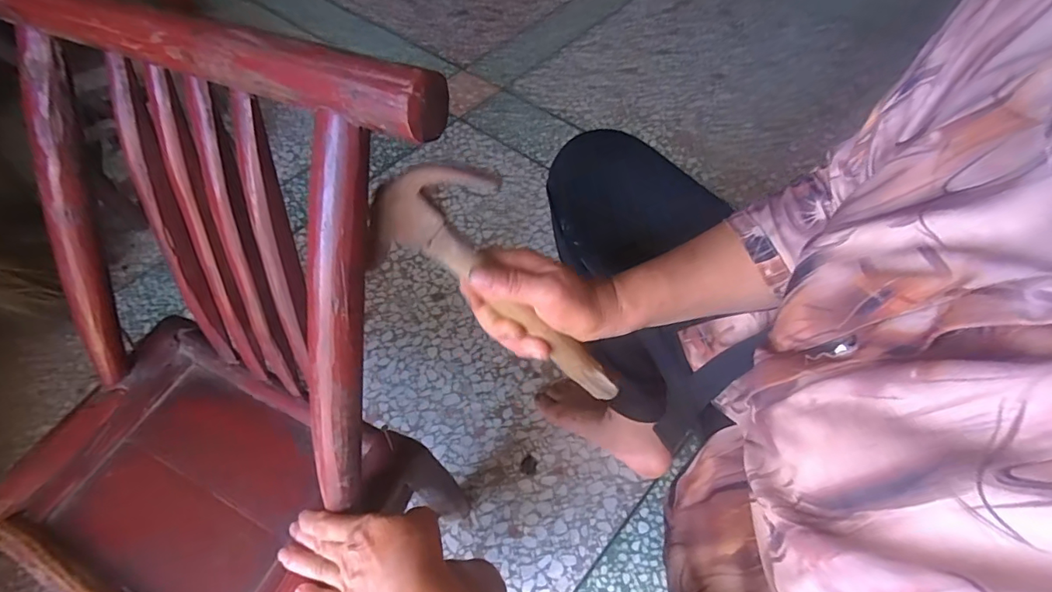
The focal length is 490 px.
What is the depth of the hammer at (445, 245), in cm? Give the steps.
Edge pixels: (371, 243), (617, 388)
True size across the line of sight ≈ 20.9 cm
Size in pixels = √((617 - 371)² + (388 - 243)²) = 286 px
Distance from the camera = focal length · true size / size in pixels = 490 · 20.9 / 286 = 35.8 cm
